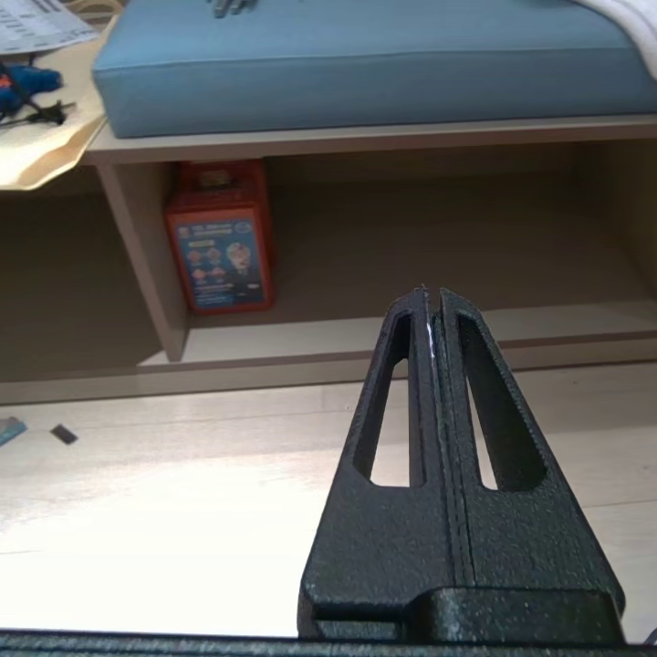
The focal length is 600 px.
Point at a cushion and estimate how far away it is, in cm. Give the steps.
Pixel: (386, 54)
Edges: (93, 71), (634, 46)
Apparent size = √((634 − 93)² + (71 − 46)²) = 542 px
Actual size ≈ 59.1 cm
Distance = focal length × actual size ÷ apparent size = 600 × 59.1 ÷ 542 = 65.4 cm
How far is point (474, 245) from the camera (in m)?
1.104
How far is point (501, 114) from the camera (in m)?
0.697
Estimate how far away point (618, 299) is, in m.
1.001
